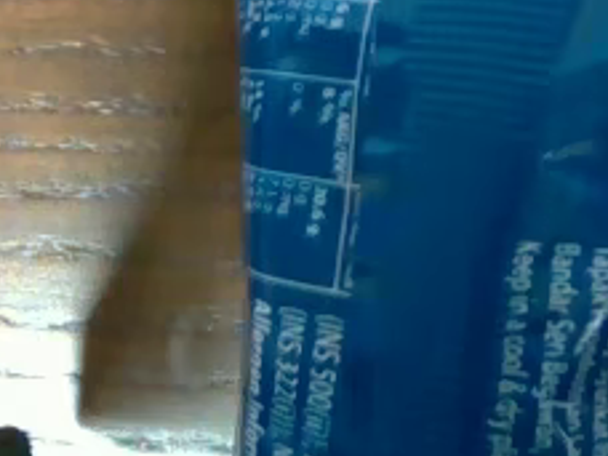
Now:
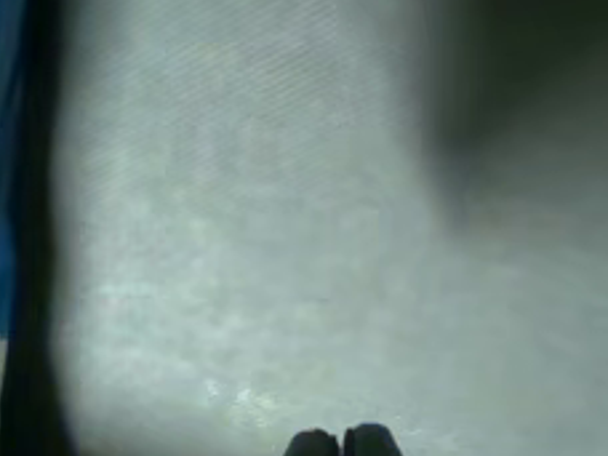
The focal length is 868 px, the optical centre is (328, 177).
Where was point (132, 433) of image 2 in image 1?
out of view
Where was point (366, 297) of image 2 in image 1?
out of view
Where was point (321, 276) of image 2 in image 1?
out of view
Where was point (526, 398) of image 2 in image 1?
out of view
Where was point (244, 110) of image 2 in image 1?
out of view
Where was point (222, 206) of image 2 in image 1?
out of view
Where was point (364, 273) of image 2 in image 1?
out of view
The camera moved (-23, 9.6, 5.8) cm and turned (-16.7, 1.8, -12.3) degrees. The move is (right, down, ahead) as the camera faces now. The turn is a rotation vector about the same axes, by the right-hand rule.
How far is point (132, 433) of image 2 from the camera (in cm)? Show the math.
Same point in image 1: out of view, so can't triangulate
Estimated depth ~ 14.7 cm
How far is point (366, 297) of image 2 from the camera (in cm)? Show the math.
Same point in image 1: out of view, so can't triangulate
Estimated depth ~ 13.1 cm
